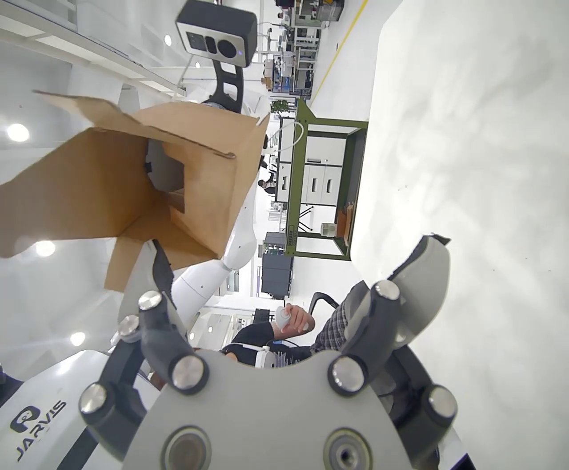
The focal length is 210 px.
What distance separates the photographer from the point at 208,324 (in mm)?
5223

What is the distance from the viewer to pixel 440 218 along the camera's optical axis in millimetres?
281

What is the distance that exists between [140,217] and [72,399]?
11.35 inches

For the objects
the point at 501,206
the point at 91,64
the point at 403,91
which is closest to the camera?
the point at 501,206

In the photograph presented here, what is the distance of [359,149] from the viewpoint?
3.504 ft

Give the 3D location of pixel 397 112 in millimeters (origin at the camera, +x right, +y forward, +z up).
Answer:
(227, 396, 211)

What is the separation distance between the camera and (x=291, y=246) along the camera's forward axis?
967mm

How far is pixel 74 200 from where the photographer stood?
0.116 metres

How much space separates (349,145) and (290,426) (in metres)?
1.257

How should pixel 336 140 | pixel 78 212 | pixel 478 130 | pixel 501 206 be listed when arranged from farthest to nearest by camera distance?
pixel 336 140 > pixel 478 130 > pixel 501 206 > pixel 78 212

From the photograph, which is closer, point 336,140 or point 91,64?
point 336,140

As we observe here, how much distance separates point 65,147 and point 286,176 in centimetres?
144.0

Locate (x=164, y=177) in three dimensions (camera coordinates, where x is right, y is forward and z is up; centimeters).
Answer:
(-9.8, 18.0, 3.8)

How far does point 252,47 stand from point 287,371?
0.777ft

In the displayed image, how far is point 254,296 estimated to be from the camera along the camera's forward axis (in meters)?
5.352

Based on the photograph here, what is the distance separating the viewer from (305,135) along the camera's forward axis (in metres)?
0.895

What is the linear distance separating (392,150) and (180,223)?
0.418m

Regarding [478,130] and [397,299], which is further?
[478,130]

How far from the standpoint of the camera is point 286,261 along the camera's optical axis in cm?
437.1

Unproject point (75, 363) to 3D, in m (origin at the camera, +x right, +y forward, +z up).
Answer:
(-0.326, 0.307, -0.226)

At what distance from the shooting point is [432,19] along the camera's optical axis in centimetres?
28.5

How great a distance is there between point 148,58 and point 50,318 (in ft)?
15.819

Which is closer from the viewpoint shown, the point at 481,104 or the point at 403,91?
the point at 481,104
